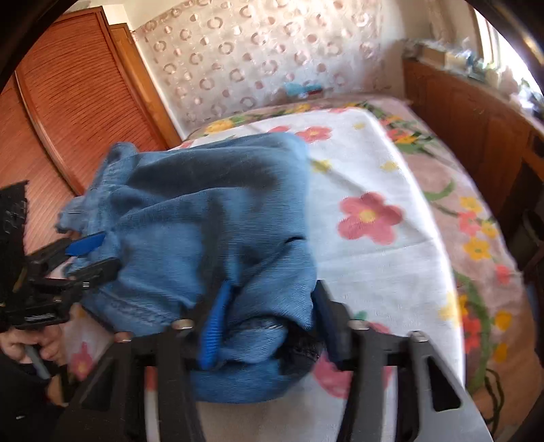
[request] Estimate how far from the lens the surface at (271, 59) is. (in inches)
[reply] 52.3 in
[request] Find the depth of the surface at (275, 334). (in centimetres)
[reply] 8.7 cm
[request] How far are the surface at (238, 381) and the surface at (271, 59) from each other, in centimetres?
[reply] 202.1 cm
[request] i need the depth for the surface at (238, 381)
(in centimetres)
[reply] 8.2 cm
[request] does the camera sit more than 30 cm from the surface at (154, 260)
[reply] nope
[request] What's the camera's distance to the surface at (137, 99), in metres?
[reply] 0.873 m
